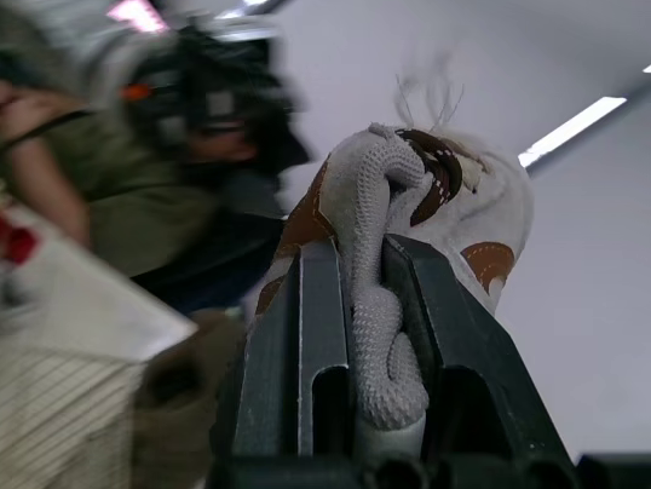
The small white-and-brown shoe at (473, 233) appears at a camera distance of 12.3 centimetres.
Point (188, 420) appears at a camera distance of 31.3 centimetres.
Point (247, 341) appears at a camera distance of 6.8 centimetres.
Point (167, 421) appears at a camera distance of 31.2 centimetres.
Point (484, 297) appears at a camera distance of 11.8 centimetres.
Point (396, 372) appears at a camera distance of 6.8 centimetres.
